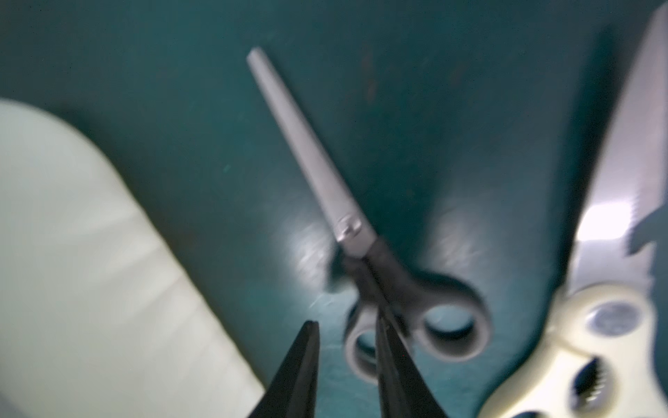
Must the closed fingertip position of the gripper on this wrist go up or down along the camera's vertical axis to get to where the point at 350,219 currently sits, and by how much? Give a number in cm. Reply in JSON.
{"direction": "up", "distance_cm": 4.6}

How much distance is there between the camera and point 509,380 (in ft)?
0.367

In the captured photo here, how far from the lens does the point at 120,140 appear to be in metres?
0.102

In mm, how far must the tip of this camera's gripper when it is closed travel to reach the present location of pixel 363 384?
54

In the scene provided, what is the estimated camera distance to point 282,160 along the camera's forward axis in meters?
0.094

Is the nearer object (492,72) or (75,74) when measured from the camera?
(492,72)

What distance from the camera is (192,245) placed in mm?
114

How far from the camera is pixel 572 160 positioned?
79mm

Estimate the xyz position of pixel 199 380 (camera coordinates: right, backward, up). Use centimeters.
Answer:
(-5.8, -10.0, -6.9)

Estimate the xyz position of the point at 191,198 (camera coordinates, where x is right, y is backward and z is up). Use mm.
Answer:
(-65, -106, 4)

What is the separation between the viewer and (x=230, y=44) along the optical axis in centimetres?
8.3

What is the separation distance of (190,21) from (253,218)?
7.1 cm

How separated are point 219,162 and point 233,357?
9.5 centimetres

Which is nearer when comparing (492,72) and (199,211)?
(492,72)

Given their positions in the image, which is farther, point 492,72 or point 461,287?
point 461,287

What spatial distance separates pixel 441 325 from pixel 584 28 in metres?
0.110

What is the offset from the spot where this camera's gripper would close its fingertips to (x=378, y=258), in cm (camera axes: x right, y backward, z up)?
(1.3, -0.3, 3.1)

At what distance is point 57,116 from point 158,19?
6.6 centimetres

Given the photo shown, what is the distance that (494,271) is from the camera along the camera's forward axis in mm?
96

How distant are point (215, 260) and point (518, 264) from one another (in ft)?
0.440

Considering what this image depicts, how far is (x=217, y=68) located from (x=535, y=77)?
4.23 inches

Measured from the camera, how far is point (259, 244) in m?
0.108

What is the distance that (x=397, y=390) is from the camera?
0.068 meters

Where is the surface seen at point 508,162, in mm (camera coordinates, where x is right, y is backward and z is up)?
(61, -82, 14)

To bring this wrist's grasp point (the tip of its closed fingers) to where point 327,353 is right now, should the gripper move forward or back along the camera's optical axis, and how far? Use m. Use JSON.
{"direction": "forward", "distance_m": 0.030}
